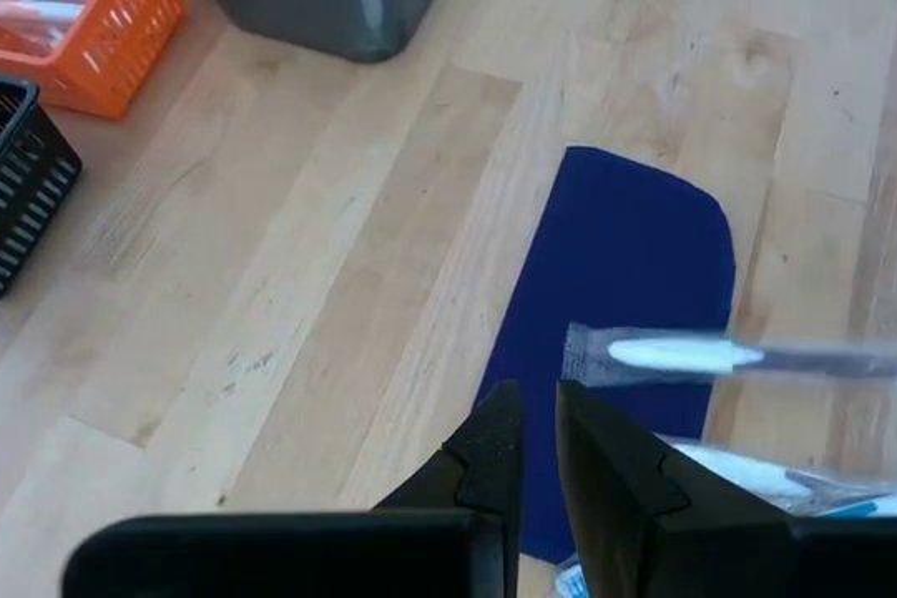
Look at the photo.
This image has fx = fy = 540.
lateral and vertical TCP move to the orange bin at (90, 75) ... Left: 21cm; up: 7cm.
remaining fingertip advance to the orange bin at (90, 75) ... 20cm.
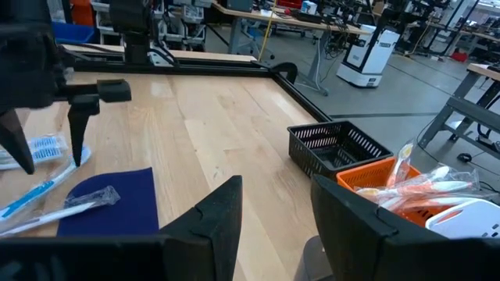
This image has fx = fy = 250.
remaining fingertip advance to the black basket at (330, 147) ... 37cm.
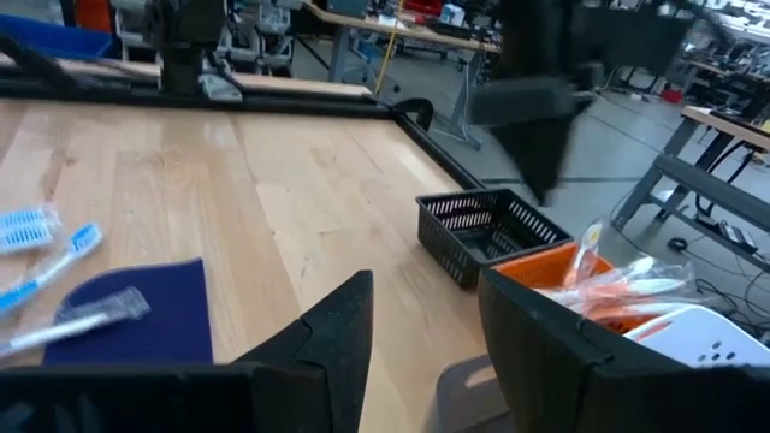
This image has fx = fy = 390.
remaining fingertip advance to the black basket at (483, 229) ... 37cm.
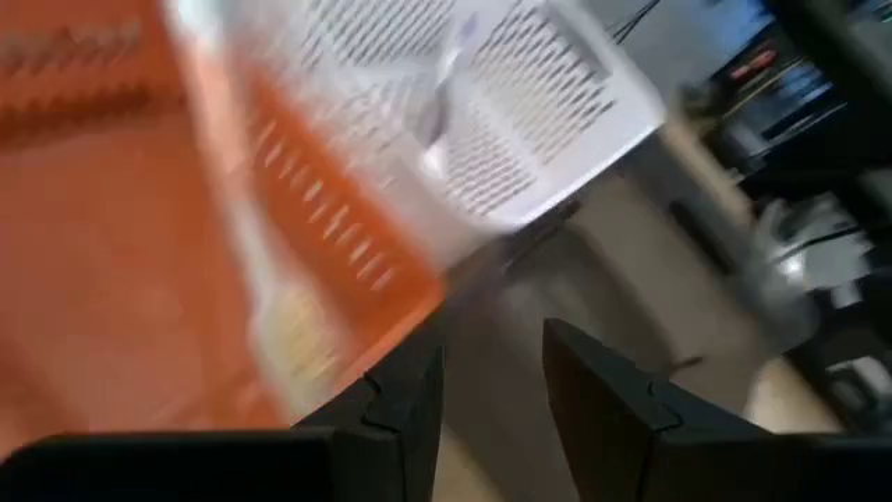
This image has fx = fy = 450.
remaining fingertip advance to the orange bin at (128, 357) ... 3cm.
